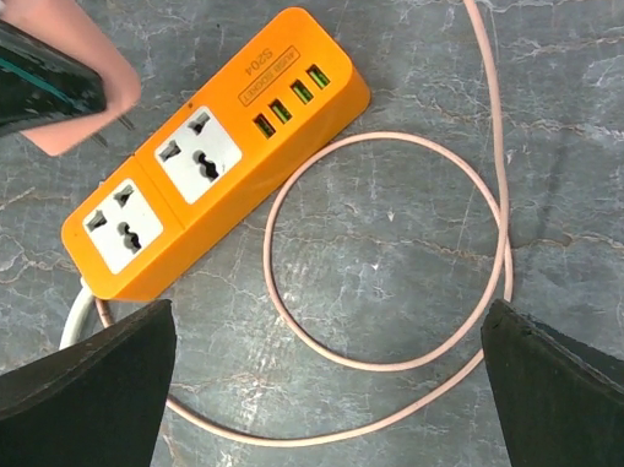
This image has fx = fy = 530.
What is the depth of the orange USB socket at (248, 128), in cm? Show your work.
True span ≈ 15.7 cm
Edges: (85, 277), (339, 46)
Apparent span = sqrt((339 - 85)^2 + (277 - 46)^2) = 343 px
Distance = focal length * true span / apparent span = 530 * 15.7 / 343 = 24.3 cm
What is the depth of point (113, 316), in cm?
27.8
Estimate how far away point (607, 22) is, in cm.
22.6
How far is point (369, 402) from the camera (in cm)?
23.7
